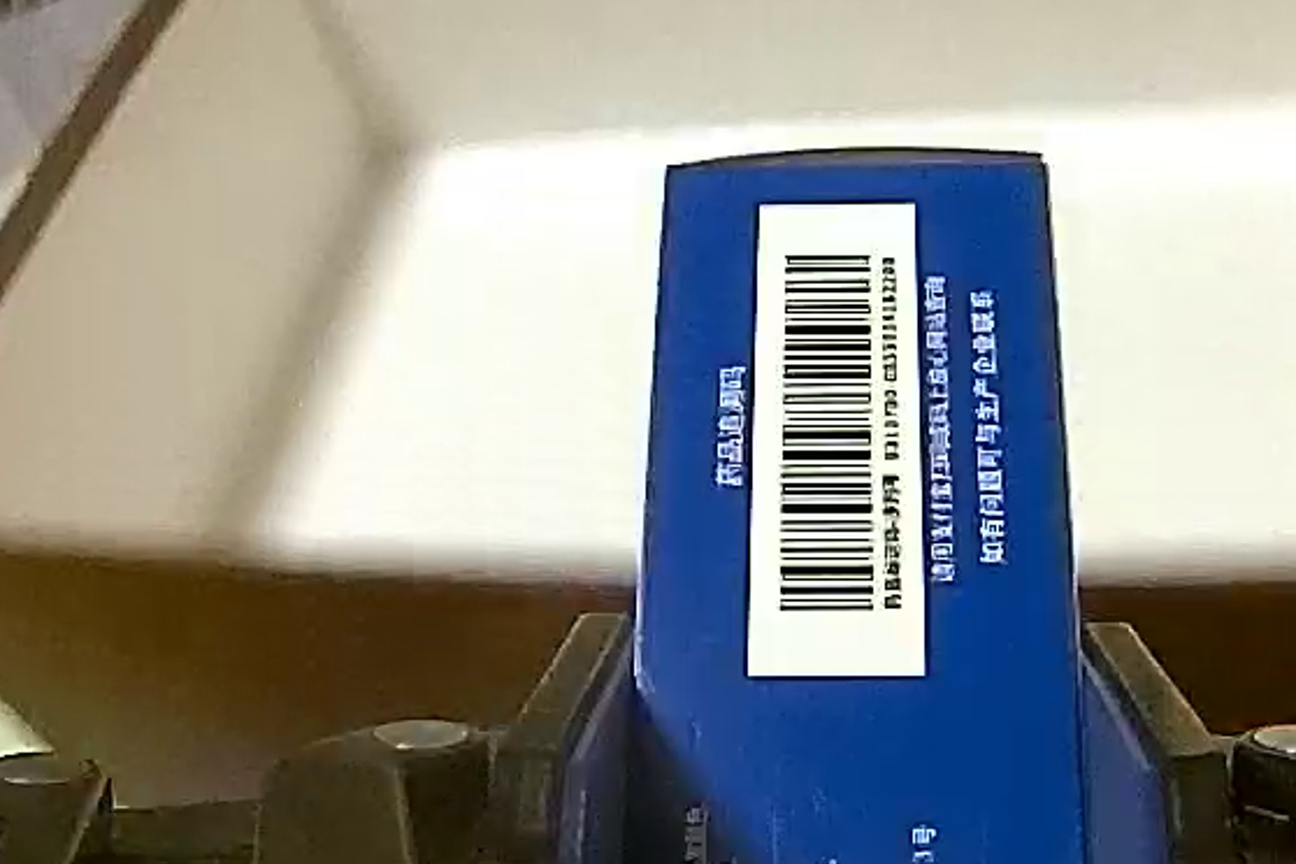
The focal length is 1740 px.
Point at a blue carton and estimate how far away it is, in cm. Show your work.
Position in the image: (853, 744)
Edges: (637, 650), (1076, 650)
Size in the image = 1076 − 637 = 439 px
Physical size ≈ 3.2 cm
Distance from the camera = focal length × physical size / size in the image = 1740 × 3.2 / 439 = 12.7 cm
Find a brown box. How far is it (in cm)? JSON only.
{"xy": [258, 449], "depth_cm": 46.0}
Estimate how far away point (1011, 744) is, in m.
0.120
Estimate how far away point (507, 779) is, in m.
0.100
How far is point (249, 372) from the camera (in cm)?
46.7
